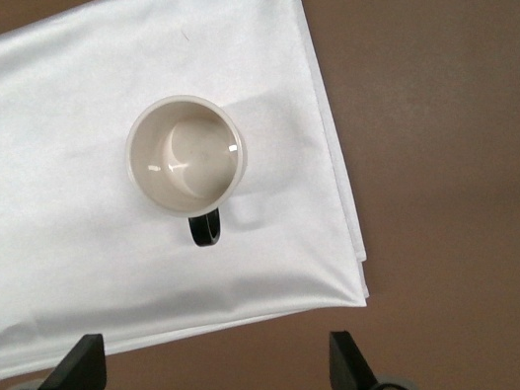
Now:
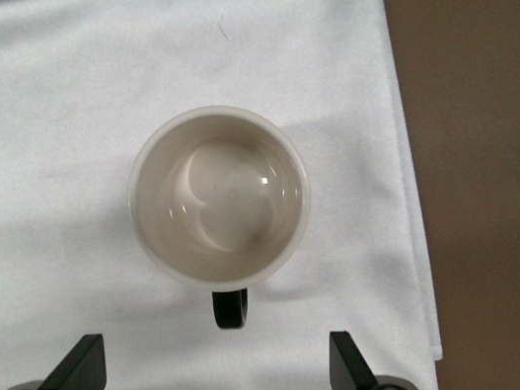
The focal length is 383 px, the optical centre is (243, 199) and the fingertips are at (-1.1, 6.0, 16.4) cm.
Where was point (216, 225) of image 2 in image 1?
[195, 179]
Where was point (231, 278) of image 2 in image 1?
[201, 208]
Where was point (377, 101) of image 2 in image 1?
[300, 77]
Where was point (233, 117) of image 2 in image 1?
[190, 102]
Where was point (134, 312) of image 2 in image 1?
[143, 249]
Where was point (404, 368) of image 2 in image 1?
[337, 270]
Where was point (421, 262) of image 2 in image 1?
[344, 191]
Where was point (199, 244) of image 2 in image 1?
[184, 194]
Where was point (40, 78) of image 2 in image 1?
[57, 85]
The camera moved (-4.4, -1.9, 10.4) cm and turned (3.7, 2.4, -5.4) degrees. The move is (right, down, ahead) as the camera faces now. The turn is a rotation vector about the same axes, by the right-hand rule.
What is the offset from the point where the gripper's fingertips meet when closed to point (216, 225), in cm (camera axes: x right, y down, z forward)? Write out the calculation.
Match in image 1: (195, 179)
Lens distortion: small
Without the rotation = (195, 179) rotated by (-3.7, -2.4, 5.4) degrees = (180, 198)
Parallax in x = 180 - 216 = -36 px
Pixels from centre = 180 - 243 = -63 px
Depth = (focal length × move right - pixels from centre × move ahead) / parallax = (383 × (-4.4) - (-63) × 10.4) / (-36) = (-1685.2 - (-655.2)) / (-36) = -1030 / (-36) = 28.6 cm
Right of the camera = (x - centre x) × depth / focal length = (216 - 243) × 28.6 / 383 = -2.0 cm
Down from the camera = (y - centre y) × depth / focal length = (225 - 199) × 28.6 / 383 = 1.9 cm
Offset = (right, down, depth) - fingertips = (-2.0, 1.9, 28.6) - (-1.1, 6.0, 16.4) = (-0.9, -4.1, 12.2) cm
Between the fingers? no
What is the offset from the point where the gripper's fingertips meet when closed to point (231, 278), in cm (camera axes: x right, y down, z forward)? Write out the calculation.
Match in image 1: (201, 208)
Lens distortion: small
Without the rotation = (201, 208) rotated by (-3.7, -2.4, 5.4) degrees = (183, 228)
Parallax in y = 228 - 278 = -50 px
Pixels from centre = 228 - 199 = 29 px
Depth = (focal length × move down - pixels from centre × move ahead) / parallax = (383 × (-1.9) - 29 × 10.4) / (-50) = (-727.7 - 301.6) / (-50) = -1029.3 / (-50) = 20.6 cm
Right of the camera = (x - centre x) × depth / focal length = (231 - 243) × 20.6 / 383 = -0.6 cm
Down from the camera = (y - centre y) × depth / focal length = (278 - 199) × 20.6 / 383 = 4.2 cm
Offset = (right, down, depth) - fingertips = (-0.6, 4.2, 20.6) - (-1.1, 6.0, 16.4) = (0.5, -1.8, 4.2) cm
Between the fingers? no
